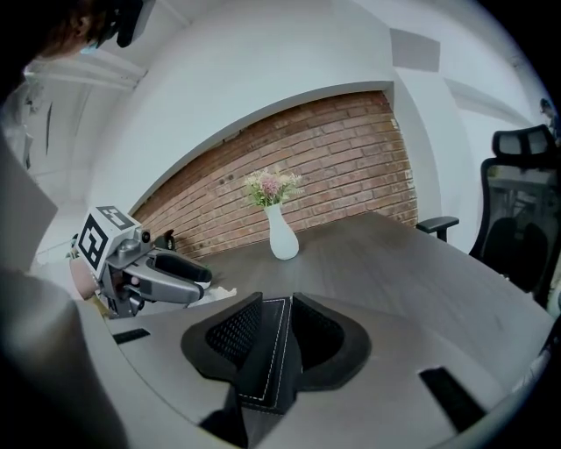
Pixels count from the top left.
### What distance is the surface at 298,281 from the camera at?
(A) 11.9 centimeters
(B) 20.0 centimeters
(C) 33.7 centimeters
(C)

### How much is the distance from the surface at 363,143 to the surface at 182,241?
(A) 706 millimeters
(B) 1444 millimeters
(B)

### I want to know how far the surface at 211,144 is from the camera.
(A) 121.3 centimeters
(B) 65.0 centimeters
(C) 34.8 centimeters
(B)

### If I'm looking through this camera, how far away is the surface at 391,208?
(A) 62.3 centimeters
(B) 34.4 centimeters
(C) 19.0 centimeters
(A)

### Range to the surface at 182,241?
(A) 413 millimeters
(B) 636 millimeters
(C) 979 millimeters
(C)

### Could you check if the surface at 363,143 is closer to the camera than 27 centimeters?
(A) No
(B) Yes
(A)

